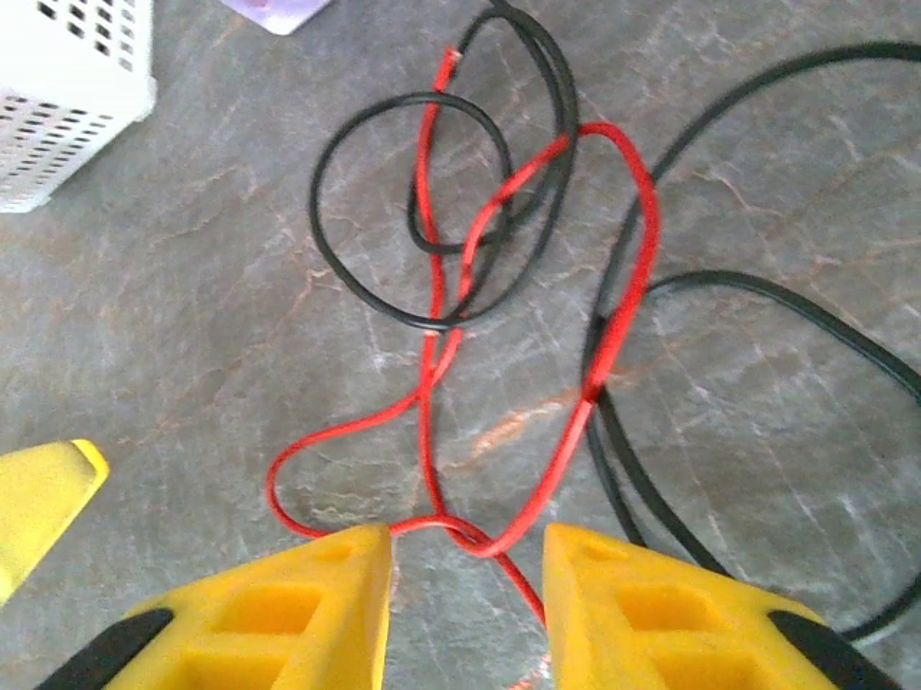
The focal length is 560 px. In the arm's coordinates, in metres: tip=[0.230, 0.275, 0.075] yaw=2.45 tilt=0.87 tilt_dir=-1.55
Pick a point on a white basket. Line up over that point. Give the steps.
White basket: at (75, 56)
Spot straight below the gripper: (615, 512)
Error right in the image ≈ -0.253 m
Error up in the image ≈ 0.208 m
Image right, in the arm's axes = (cos(yaw), sin(yaw)) = (cos(2.45), sin(2.45)) = (-0.770, 0.638)
Image up, in the arm's axes = (-sin(yaw), cos(yaw)) = (-0.638, -0.770)
Move = error right × image right + error up × image up = -0.253 × (-0.770, 0.638) + 0.208 × (-0.638, -0.770) = (0.062, -0.322) m
Goal = tip + move = (0.230, 0.275) + (0.062, -0.322) = (0.292, -0.047) m
Distance to move = √(0.062² + (-0.322)²) = 0.328 m
Already lined up (within 0.02 m)? 0.328 ≥ 0.02, so no
